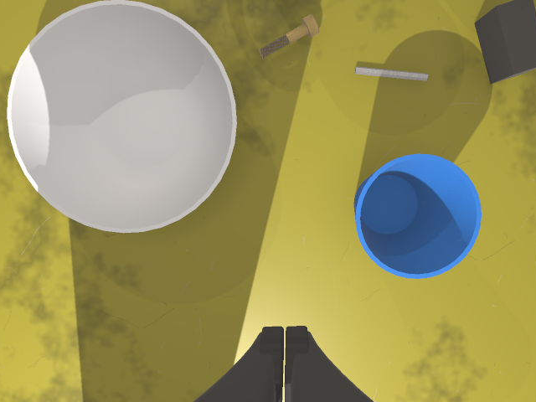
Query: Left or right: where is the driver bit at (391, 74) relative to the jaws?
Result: right
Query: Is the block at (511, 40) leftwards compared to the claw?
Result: no
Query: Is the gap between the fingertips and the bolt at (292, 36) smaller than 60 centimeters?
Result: yes
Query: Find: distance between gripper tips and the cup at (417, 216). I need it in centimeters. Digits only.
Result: 21.8
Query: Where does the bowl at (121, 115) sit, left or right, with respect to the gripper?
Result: left
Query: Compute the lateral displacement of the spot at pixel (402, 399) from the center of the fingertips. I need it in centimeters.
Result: 10.1 to the right
